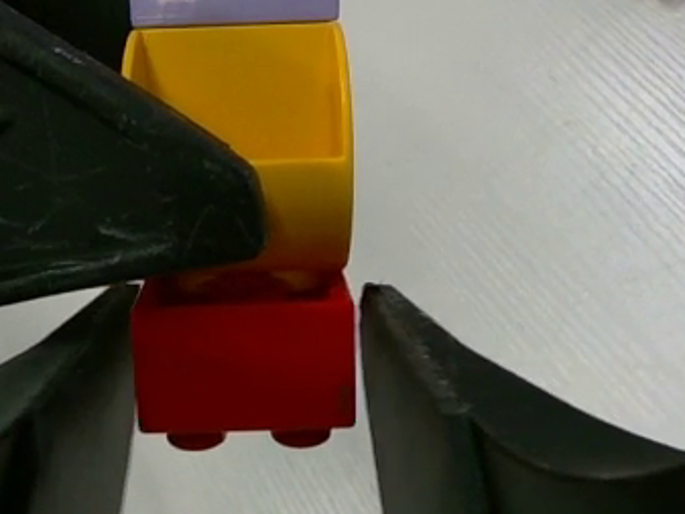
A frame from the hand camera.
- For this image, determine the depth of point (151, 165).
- about 3.9 in
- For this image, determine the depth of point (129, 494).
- about 16.7 in
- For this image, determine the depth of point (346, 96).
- about 4.5 in
